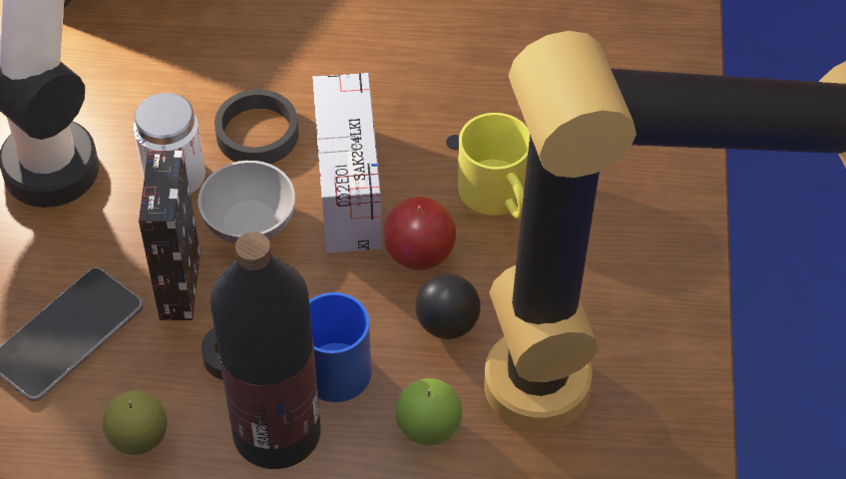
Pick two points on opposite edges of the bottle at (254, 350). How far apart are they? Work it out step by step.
Actual span: about 8.5 cm
Edge pixels: (219, 354), (312, 345)
Span in pixels = sqrt((312 - 219)^2 + (354 - 345)^2) = 93 px
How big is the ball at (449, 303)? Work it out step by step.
Actual span: about 6.6 cm
Edge pixels: (424, 329), (470, 283)
Span in pixels = sqrt((470 - 424)^2 + (329 - 283)^2) = 65 px
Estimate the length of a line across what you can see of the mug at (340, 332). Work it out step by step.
Actual span: about 10.9 cm
Edge pixels: (337, 293), (347, 399)
Span in pixels = sqrt((347 - 337)^2 + (399 - 293)^2) = 106 px
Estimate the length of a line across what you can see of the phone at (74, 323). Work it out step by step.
Actual span: about 15.8 cm
Edge pixels: (8, 383), (120, 283)
Span in pixels = sqrt((120 - 8)^2 + (383 - 283)^2) = 150 px
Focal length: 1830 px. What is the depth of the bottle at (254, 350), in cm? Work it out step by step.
Distance = focal length * actual span / span in pixels = 1830 * 8.5 / 93 = 167.3 cm
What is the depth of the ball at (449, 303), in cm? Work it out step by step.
Distance = focal length * actual span / span in pixels = 1830 * 6.6 / 65 = 185.8 cm
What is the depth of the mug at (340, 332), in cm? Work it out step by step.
Distance = focal length * actual span / span in pixels = 1830 * 10.9 / 106 = 188.2 cm
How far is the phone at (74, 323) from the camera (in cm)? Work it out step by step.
Distance = focal length * actual span / span in pixels = 1830 * 15.8 / 150 = 192.8 cm
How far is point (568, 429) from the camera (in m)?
1.819
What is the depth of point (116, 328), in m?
1.884
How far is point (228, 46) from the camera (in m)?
2.126
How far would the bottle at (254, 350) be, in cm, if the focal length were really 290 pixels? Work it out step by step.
Distance = focal length * actual span / span in pixels = 290 * 8.5 / 93 = 26.5 cm
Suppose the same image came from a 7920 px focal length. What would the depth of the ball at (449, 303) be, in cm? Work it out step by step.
Distance = focal length * actual span / span in pixels = 7920 * 6.6 / 65 = 804.2 cm
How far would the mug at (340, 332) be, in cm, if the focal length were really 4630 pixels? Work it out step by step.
Distance = focal length * actual span / span in pixels = 4630 * 10.9 / 106 = 476.1 cm
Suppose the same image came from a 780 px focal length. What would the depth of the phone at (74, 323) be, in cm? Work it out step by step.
Distance = focal length * actual span / span in pixels = 780 * 15.8 / 150 = 82.2 cm
